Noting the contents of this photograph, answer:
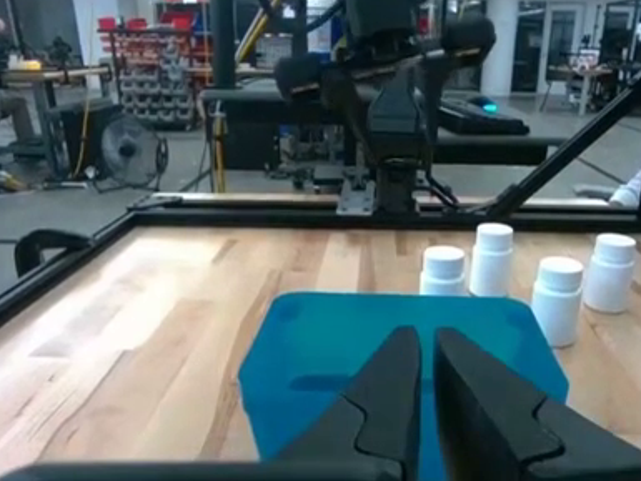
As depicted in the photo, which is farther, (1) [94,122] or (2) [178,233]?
(1) [94,122]

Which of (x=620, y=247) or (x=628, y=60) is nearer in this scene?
(x=620, y=247)

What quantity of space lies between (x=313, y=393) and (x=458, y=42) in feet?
1.026

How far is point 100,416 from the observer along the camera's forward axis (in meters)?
0.403

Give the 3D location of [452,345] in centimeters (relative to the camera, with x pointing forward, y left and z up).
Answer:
(9.2, -2.3, -1.8)

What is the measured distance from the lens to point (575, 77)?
12.368 ft

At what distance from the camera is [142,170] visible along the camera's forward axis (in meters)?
3.657

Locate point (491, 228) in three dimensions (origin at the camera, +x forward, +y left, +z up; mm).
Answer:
(534, -175, 12)

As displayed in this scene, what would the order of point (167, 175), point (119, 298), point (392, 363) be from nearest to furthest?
point (392, 363), point (119, 298), point (167, 175)

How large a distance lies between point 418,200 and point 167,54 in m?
3.540

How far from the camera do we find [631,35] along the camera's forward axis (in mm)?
3629

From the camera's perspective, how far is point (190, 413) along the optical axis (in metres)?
0.402

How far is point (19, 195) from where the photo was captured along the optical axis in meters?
3.760

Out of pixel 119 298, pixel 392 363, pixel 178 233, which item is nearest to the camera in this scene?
pixel 392 363

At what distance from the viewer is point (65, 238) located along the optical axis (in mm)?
701

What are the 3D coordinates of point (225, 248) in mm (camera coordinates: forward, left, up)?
(731, 123, -12)

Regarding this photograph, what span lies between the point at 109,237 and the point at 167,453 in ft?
1.486

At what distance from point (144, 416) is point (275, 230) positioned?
421 millimetres

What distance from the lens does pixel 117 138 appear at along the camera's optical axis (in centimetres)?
358.1

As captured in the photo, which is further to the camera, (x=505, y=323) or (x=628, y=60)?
(x=628, y=60)

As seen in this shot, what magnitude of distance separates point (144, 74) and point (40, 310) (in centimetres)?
374.9

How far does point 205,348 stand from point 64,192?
12.132ft

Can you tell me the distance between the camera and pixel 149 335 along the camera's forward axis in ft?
1.695
